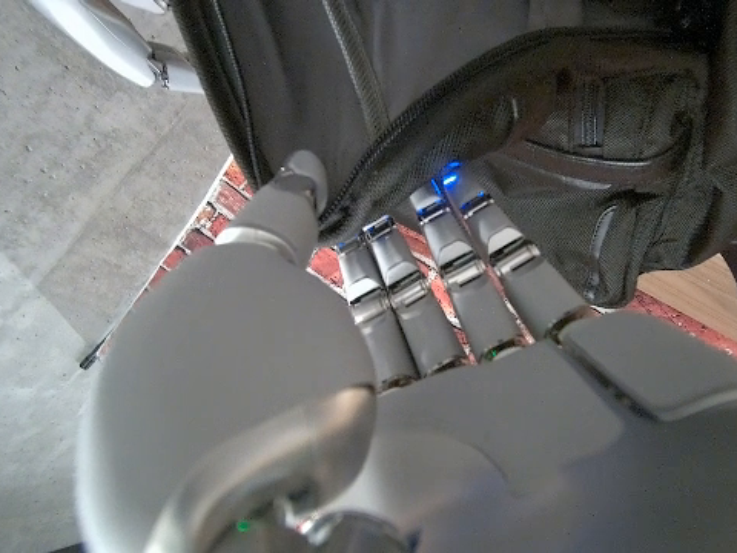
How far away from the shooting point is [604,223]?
23.3 centimetres

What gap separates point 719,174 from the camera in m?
0.175

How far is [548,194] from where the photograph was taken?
25.8cm

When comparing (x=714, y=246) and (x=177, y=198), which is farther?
(x=177, y=198)

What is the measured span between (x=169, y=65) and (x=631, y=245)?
0.460 m

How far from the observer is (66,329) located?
0.928 m

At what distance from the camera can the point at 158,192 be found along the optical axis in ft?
3.026

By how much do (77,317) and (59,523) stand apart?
0.704 metres

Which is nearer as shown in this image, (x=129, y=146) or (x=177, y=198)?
(x=129, y=146)

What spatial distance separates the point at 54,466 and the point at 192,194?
82.8 cm

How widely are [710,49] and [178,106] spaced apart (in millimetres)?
978

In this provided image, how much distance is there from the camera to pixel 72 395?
1010 mm

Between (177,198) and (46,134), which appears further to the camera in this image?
(177,198)

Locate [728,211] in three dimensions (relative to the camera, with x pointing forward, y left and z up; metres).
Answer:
(0.186, -0.218, 0.036)

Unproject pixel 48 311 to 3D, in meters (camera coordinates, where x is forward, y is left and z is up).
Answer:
(0.883, 0.744, -0.076)

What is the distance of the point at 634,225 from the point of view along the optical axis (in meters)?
0.224

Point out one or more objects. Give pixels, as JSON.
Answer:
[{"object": "backpack", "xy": [564, 125]}]

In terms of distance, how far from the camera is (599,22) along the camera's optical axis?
0.152 meters
